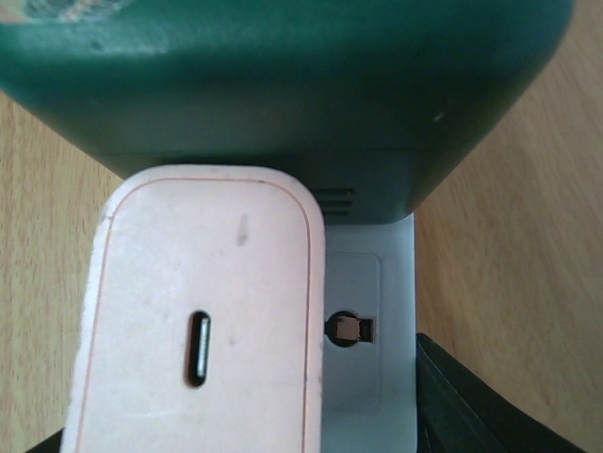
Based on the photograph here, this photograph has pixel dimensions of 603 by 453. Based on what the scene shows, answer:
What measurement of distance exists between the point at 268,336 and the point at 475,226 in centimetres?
10.7

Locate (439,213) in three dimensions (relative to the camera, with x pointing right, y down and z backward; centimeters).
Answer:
(4.9, -0.3, -12.8)

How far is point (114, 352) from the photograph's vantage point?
40 millimetres

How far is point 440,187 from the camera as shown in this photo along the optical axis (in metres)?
0.132

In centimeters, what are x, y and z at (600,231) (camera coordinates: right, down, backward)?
(10.2, 0.3, -12.4)

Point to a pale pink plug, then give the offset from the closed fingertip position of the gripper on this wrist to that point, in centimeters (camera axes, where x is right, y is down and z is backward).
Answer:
[199,330], offset (-1.2, -2.2, 5.3)

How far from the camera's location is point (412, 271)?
86 mm

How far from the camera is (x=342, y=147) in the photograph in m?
0.046

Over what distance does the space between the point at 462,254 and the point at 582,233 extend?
0.042 m

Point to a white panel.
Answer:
(369, 312)

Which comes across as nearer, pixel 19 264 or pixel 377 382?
pixel 377 382

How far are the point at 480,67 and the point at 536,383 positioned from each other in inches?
4.49

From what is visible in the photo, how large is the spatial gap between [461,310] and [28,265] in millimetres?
149

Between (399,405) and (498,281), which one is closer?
(399,405)

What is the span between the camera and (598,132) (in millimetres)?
135

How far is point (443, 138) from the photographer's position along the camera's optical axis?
0.043 m

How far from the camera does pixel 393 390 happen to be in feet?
0.218

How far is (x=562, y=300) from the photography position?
4.62 inches
